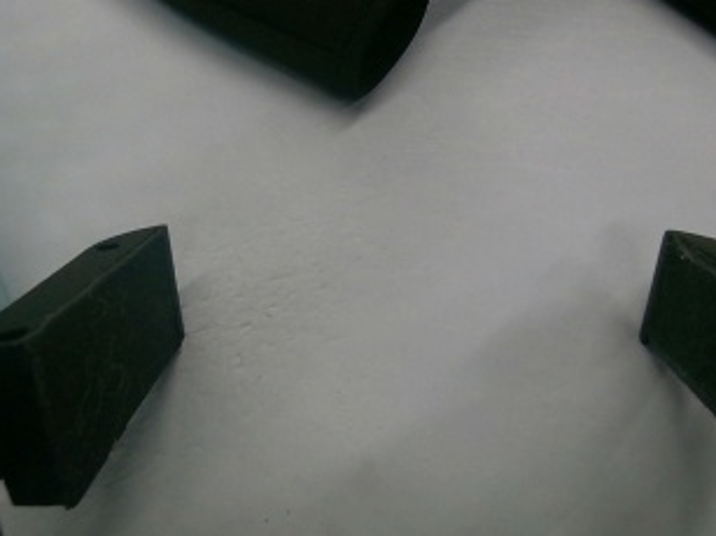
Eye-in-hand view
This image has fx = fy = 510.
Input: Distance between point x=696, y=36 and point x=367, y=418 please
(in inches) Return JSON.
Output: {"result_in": 5.2}
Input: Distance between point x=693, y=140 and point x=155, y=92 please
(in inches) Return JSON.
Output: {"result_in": 5.2}
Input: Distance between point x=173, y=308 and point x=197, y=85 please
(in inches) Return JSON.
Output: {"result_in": 2.5}
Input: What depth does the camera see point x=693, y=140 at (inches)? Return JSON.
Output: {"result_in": 4.6}
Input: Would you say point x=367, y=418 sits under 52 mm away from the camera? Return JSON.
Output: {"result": false}
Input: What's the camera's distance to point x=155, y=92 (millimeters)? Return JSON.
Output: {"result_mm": 124}
